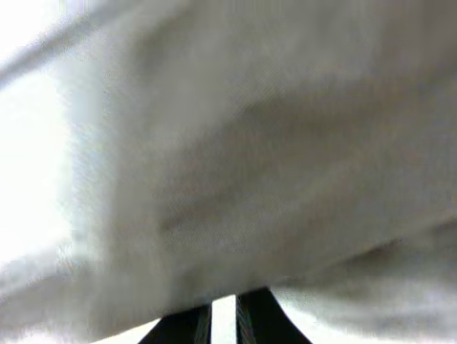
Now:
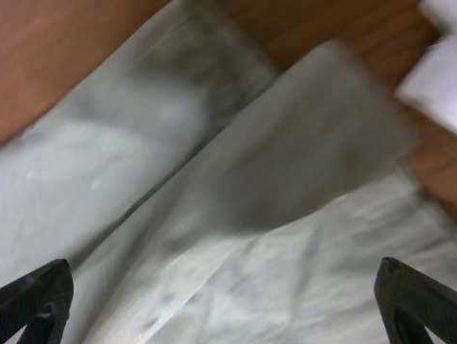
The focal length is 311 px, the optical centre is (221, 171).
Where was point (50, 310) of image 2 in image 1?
on the gripper
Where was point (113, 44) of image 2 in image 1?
out of view
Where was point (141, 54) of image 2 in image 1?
out of view
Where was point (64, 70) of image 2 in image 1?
out of view
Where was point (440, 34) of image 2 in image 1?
out of view
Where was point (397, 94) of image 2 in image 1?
out of view
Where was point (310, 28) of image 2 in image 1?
out of view
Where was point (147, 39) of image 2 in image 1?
out of view
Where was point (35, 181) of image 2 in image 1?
out of view
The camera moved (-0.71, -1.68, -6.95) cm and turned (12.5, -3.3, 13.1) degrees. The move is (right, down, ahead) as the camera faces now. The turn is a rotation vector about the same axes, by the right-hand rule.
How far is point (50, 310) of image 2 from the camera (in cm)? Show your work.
In image 1: it moves with the camera, so can't triangulate
Depth: about 8.4 cm
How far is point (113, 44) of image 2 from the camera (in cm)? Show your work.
In image 1: out of view, so can't triangulate
Depth: about 14.5 cm
